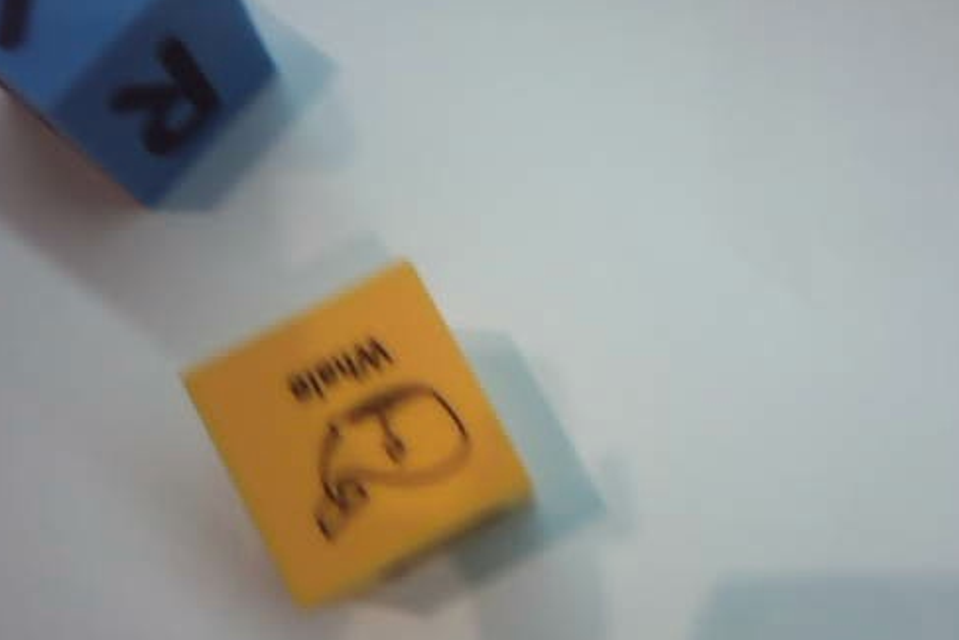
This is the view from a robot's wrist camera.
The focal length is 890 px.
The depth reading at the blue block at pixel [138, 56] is 7.5 inches.
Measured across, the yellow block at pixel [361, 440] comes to 1.9 inches.
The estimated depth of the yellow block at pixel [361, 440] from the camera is 6.7 inches.
